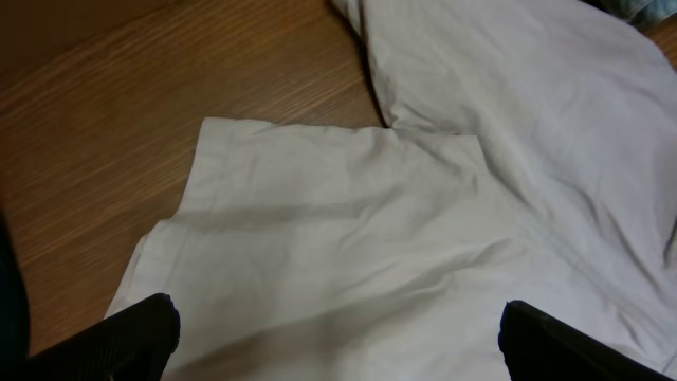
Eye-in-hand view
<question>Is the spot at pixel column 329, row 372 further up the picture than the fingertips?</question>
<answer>No.</answer>
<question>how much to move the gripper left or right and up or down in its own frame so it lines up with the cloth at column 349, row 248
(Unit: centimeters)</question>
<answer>Aligning the claw with the cloth at column 349, row 248 in the gripper's frame takes 1.0 centimeters right and 11.8 centimeters down.</answer>
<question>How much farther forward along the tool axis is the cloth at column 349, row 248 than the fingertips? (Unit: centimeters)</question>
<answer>The approach-axis offset between the TCP and the cloth at column 349, row 248 is 19.6 centimeters.</answer>
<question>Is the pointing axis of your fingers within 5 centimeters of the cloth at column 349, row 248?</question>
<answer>no</answer>
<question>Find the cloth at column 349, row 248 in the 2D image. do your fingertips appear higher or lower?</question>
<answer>In the 2D image, the fingertips appear lower than the cloth at column 349, row 248.</answer>
